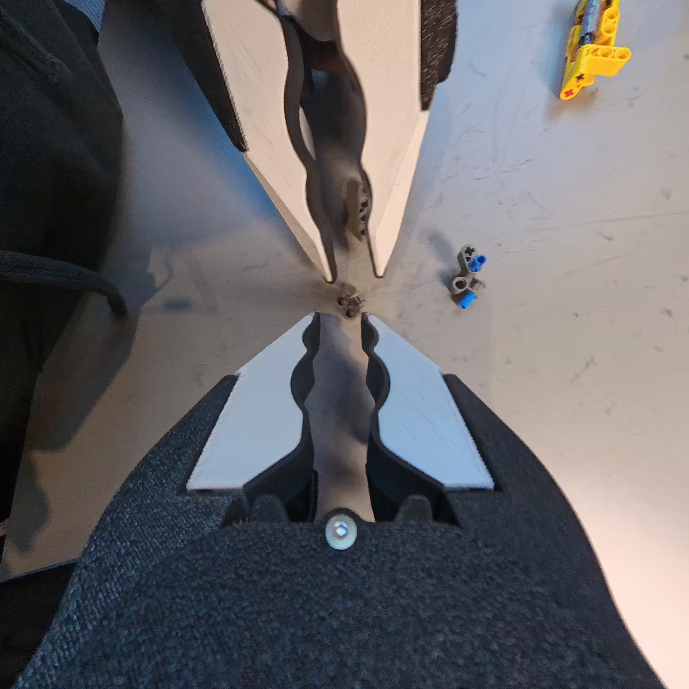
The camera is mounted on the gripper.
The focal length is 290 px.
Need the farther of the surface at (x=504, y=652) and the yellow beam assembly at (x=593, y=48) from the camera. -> yellow beam assembly at (x=593, y=48)
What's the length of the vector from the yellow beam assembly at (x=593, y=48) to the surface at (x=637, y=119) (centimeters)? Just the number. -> 4.5
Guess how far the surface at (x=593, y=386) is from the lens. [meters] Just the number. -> 0.146
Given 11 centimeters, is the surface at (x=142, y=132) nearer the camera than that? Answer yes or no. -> no
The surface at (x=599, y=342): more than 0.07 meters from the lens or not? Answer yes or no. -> yes
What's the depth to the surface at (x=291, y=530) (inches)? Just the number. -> 2.0
